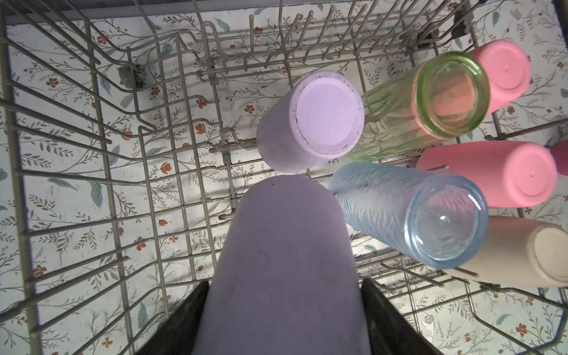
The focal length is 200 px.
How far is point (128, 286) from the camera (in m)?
0.275
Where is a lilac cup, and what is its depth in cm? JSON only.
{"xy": [310, 128], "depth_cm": 14.3}
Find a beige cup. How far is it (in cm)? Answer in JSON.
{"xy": [515, 266], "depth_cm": 18.9}
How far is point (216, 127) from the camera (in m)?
0.309
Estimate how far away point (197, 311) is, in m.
0.081
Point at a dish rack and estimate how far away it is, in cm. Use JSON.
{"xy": [170, 72], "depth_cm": 31.0}
